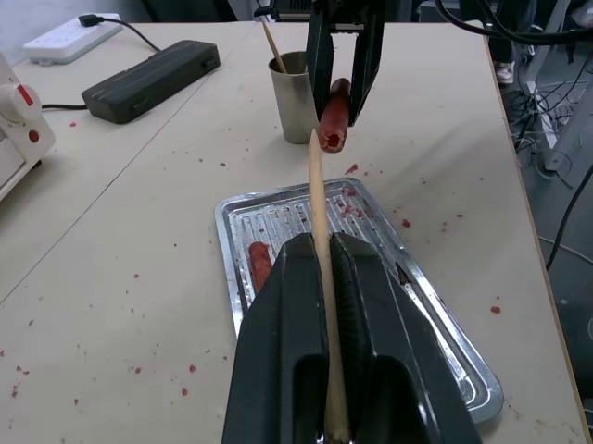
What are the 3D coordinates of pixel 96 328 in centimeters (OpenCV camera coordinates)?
(-13.7, 7.3, 25.1)

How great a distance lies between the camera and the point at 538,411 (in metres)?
0.19

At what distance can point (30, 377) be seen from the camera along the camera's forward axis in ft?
0.76

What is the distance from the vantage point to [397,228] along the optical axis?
0.29 meters

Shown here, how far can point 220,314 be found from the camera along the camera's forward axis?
0.25 meters

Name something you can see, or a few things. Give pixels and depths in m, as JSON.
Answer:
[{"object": "grey cup", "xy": [295, 103], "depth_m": 0.358}]

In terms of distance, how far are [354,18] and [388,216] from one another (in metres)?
0.15

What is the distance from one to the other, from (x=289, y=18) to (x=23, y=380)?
28.4 cm

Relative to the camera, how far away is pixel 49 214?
1.149 ft

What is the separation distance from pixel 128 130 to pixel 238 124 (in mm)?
141

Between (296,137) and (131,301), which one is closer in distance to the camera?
(131,301)

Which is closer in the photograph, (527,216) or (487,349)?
(487,349)

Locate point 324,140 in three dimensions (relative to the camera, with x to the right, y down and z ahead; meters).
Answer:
(0.015, -0.041, 0.180)

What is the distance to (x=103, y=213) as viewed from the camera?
0.34 m

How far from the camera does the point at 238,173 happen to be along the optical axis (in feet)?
1.21

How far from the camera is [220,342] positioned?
234mm

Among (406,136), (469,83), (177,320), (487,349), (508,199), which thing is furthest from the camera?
(469,83)

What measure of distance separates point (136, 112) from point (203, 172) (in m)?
0.17
